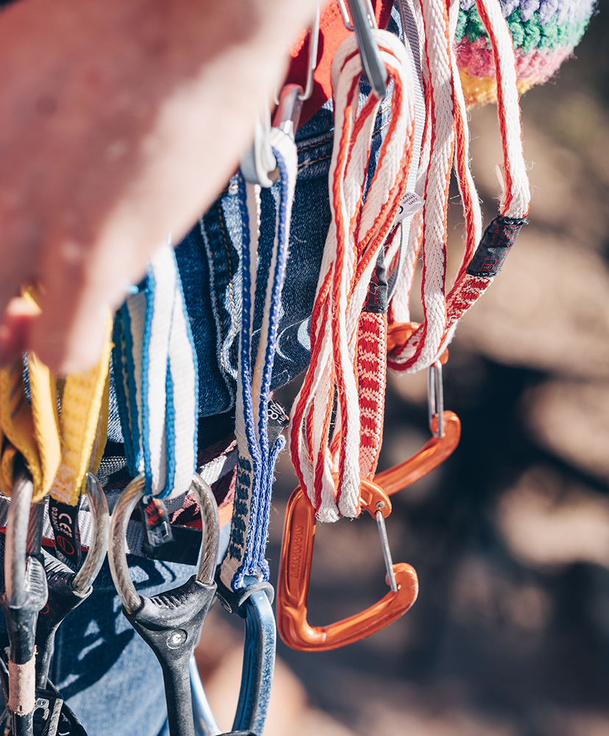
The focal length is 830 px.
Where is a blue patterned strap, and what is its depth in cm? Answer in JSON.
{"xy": [257, 374], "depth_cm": 38.1}
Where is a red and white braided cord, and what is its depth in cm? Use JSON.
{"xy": [351, 285], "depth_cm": 39.8}
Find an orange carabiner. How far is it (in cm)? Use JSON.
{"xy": [301, 578], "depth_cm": 46.5}
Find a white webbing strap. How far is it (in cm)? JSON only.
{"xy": [157, 380], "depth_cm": 34.2}
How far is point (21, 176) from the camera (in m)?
0.25
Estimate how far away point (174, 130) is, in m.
0.24
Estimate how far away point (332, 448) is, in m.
0.44
